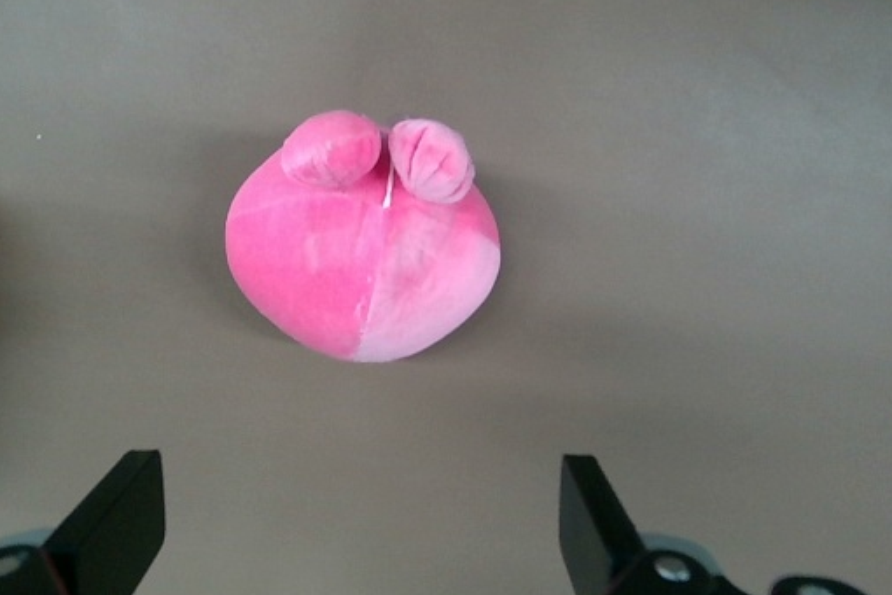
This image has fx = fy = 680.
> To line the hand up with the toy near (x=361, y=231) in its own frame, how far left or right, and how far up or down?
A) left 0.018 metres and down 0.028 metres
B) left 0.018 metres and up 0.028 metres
B
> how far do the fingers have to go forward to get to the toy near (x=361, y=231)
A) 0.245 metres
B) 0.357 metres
A
